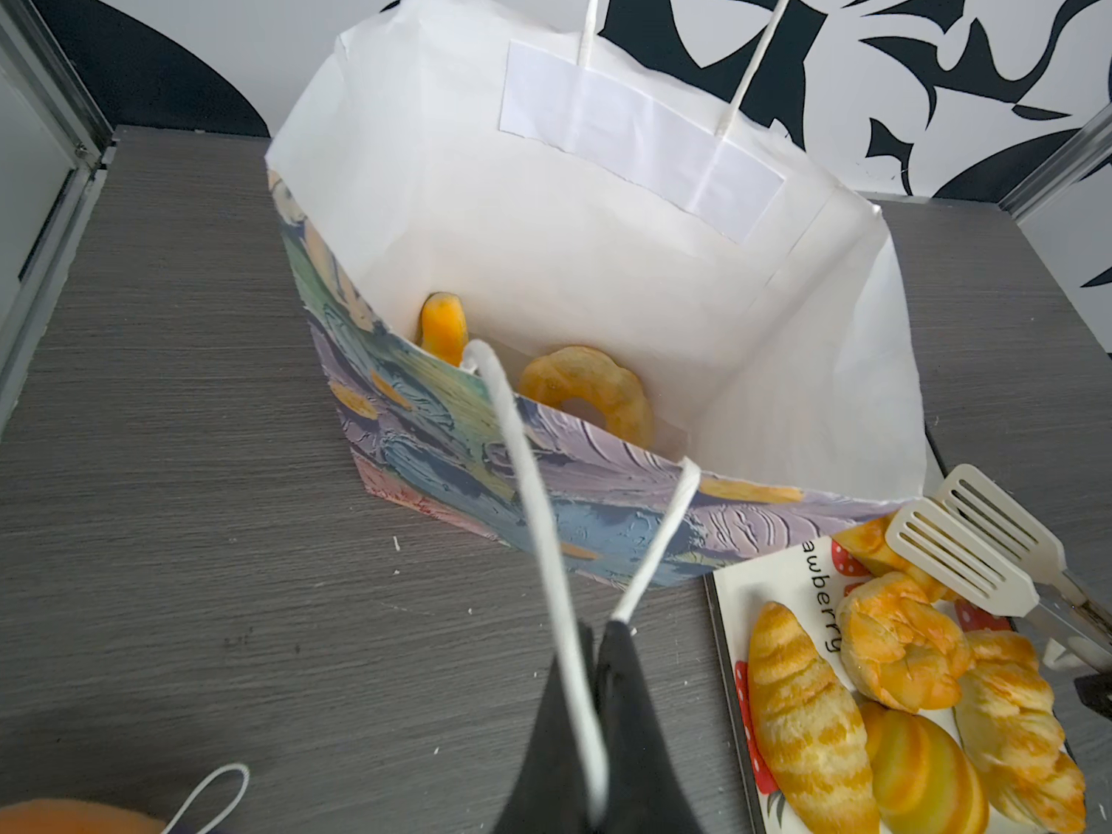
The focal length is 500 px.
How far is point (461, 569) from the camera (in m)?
0.348
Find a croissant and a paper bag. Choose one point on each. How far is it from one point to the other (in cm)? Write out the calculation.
Croissant: pixel (811, 736), depth ~ 30.6 cm
Paper bag: pixel (447, 173), depth ~ 26.3 cm
Gap in the image plane ~ 37.5 cm
Depth gap = 30.6 - 26.3 = 4.3 cm
Total distance = sqrt(gap in the image plane**2 + depth gap**2) = sqrt(37.5**2 + 4.3**2) = 37.7 cm
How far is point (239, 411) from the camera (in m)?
0.366
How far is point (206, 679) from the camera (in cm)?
29.0
